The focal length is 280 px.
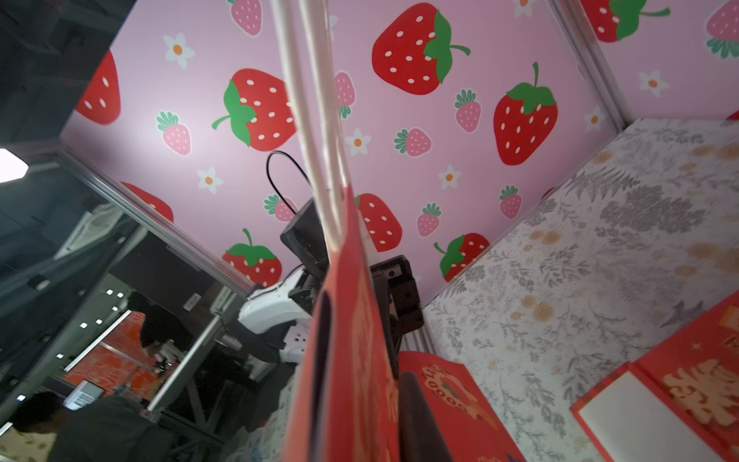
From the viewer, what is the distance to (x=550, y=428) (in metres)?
0.422

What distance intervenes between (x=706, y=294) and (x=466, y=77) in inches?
22.42

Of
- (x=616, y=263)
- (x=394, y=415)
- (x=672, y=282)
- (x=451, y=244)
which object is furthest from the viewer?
(x=451, y=244)

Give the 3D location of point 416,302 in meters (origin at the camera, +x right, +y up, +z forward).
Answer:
(0.047, -0.066, 0.280)

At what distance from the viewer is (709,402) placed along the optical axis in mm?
321

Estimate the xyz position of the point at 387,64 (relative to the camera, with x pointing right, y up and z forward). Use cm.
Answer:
(4.3, 35.9, 65.3)

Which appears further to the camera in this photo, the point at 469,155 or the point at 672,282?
the point at 469,155

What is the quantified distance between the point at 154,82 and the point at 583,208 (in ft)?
3.288

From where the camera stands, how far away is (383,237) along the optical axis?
0.810m

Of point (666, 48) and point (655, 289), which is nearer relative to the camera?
point (655, 289)

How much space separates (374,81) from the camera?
2.182 ft

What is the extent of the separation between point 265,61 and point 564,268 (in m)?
0.769

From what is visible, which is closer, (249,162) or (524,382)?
(524,382)

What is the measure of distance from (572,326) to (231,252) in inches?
32.03

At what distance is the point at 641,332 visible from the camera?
1.351 feet

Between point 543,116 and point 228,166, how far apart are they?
0.811m

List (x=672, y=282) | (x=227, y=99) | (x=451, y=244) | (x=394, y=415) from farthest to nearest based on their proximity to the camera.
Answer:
(x=451, y=244) → (x=227, y=99) → (x=672, y=282) → (x=394, y=415)

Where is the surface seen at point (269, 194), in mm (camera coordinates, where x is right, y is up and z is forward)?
(-261, 90, 747)

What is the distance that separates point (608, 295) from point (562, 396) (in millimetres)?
183

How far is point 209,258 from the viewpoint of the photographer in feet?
2.590

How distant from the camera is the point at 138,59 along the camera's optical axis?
2.052 ft

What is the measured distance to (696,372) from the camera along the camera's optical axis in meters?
0.343

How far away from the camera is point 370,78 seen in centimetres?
66.2
